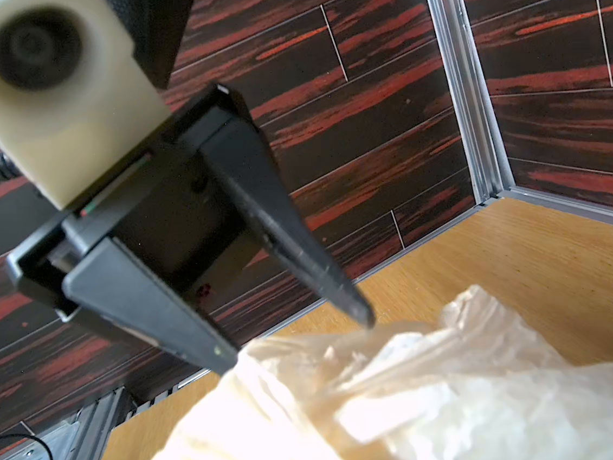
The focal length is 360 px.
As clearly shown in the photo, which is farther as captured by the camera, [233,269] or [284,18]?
[284,18]

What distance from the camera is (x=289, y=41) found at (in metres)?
0.55

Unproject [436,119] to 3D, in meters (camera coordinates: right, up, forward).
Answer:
(0.235, 0.185, 0.640)

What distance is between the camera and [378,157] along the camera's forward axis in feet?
2.08

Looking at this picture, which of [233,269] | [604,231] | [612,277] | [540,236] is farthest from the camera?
[540,236]

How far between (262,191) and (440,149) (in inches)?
23.24

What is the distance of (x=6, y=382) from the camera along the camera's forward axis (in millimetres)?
589

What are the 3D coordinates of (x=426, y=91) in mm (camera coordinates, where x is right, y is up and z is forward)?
(211, 226, 622)

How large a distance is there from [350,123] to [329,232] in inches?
6.99

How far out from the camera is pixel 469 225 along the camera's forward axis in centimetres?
59.5

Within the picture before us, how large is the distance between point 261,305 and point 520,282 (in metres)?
0.41

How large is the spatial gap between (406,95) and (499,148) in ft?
0.64

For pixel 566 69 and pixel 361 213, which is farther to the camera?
pixel 361 213

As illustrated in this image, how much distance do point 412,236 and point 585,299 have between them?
1.091 feet

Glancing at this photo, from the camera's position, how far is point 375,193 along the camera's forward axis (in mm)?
649

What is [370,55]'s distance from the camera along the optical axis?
1.915 feet

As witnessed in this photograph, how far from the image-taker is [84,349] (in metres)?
0.60

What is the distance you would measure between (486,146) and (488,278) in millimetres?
284

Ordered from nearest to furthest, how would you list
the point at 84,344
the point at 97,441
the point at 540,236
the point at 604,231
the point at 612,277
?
the point at 612,277 → the point at 604,231 → the point at 540,236 → the point at 97,441 → the point at 84,344

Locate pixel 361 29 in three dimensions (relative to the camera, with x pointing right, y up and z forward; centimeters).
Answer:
(8.9, 29.9, 56.9)

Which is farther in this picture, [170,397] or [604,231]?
[170,397]

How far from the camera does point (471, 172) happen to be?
0.68 meters

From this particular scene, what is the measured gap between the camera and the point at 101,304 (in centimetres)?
12.9
